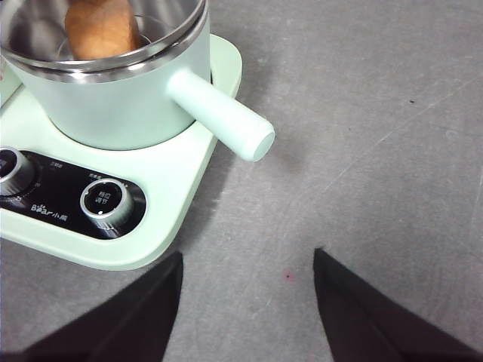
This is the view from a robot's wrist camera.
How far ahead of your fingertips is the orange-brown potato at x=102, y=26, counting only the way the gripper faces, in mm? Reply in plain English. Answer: For the fingertips to be even with the orange-brown potato at x=102, y=26, the arm must advance 160 mm.
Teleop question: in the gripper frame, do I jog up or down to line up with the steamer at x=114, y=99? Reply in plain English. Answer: For pointing at the steamer at x=114, y=99, the required vertical shift in gripper coordinates is up.
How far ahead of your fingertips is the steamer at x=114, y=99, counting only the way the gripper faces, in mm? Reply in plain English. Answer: For the fingertips to be even with the steamer at x=114, y=99, the arm must advance 139 mm.
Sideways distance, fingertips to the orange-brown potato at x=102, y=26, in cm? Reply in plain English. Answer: With respect to the gripper tips, the lateral displacement of the orange-brown potato at x=102, y=26 is 10.3 cm to the left.
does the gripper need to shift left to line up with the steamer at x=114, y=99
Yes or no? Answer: Yes
